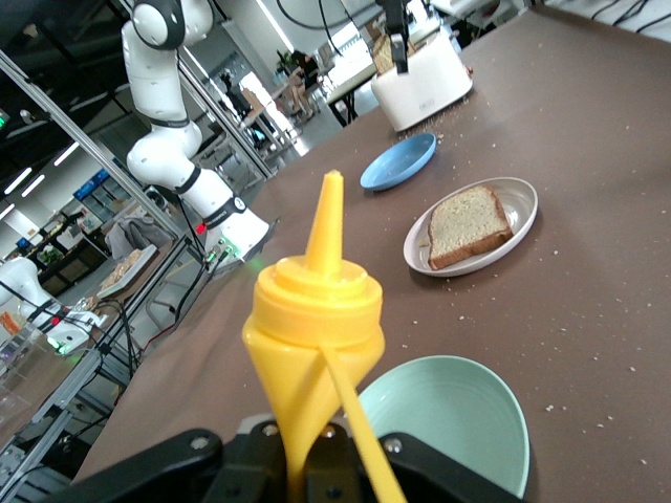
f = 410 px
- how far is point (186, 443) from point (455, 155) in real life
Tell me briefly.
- The straight-line distance between point (455, 155) and point (186, 443) is 81.0 cm.
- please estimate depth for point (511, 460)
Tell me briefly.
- The image puts point (511, 460) at a depth of 31.1 cm.
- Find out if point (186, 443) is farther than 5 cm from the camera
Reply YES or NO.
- YES
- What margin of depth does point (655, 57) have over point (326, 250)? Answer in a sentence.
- Along the optical axis, point (655, 57) is offset behind point (326, 250) by 54.1 cm.
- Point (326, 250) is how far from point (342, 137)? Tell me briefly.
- Between point (342, 137) and point (326, 250), the distance is 149.5 cm.
